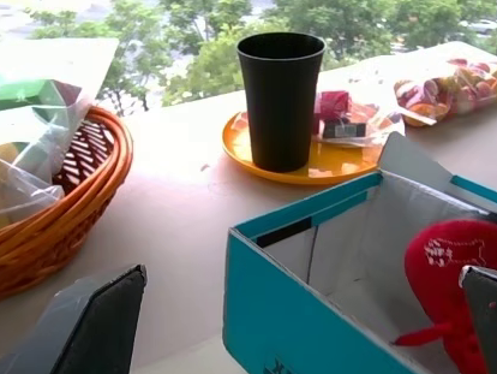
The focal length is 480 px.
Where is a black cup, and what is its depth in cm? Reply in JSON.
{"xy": [291, 91], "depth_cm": 41.6}
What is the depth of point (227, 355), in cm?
30.3
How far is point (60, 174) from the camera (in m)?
0.415
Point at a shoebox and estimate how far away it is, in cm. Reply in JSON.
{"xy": [319, 298], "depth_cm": 20.2}
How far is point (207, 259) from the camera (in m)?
0.377
